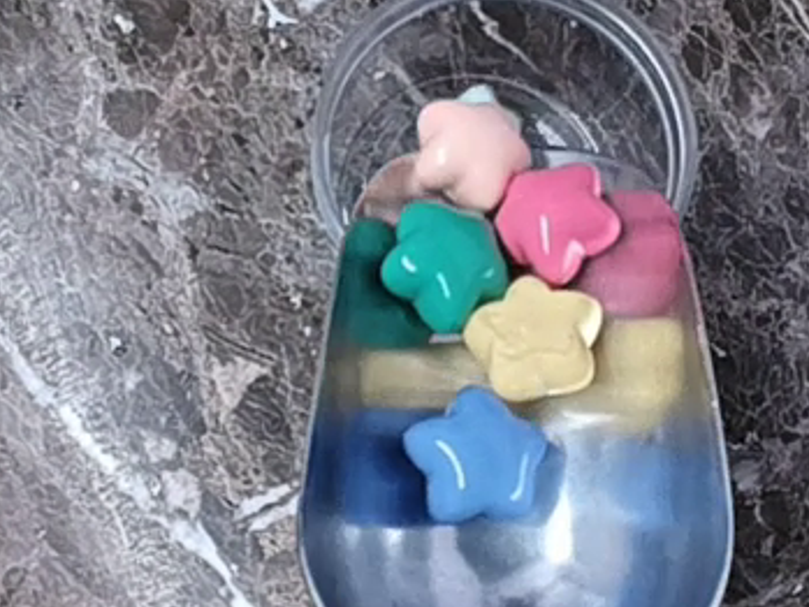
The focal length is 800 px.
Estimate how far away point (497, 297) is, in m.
0.13
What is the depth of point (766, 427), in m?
0.23
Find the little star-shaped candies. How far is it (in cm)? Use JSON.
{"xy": [511, 302], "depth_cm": 13.1}
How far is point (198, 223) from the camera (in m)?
0.21
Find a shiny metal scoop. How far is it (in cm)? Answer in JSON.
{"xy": [555, 596], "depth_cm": 10.7}
